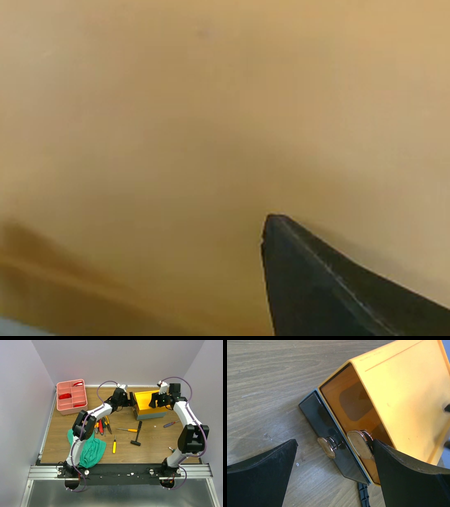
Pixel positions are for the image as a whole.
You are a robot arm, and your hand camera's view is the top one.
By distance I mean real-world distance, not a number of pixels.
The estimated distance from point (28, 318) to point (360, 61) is 10.1 cm.
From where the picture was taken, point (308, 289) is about 11.6 cm away.
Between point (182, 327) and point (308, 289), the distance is 5.0 cm.
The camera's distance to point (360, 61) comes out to 15.5 cm.
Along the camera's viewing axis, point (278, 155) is 15.6 cm out.
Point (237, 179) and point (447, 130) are 4.9 cm apart.
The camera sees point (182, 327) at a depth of 15.7 cm.
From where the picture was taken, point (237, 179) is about 15.6 cm away.
